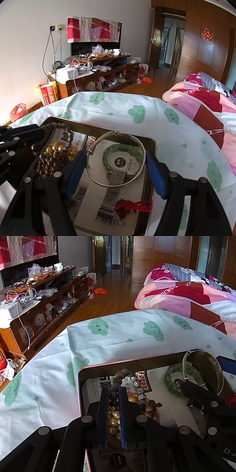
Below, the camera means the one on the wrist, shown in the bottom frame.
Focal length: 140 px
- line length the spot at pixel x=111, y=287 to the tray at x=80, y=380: 268.4cm
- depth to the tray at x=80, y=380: 16.4cm
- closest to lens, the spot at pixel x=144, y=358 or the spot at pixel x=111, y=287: the spot at pixel x=144, y=358
